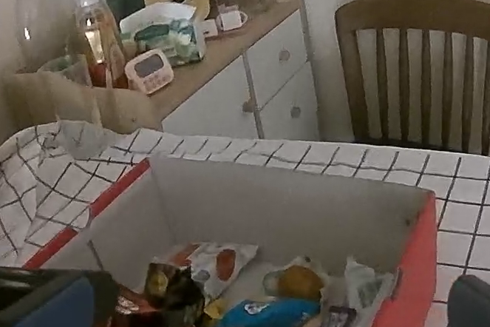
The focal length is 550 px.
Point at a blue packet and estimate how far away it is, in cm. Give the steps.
Location: (269, 323)
Edge pixels: (216, 324), (303, 324)
Apparent size = 303 - 216 = 87 px
Real size: about 6.3 cm
Distance from the camera = focal length * real size / apparent size = 550 * 6.3 / 87 = 39.8 cm
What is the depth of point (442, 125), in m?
1.216
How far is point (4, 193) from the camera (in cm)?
67.1
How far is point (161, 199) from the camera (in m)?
0.533
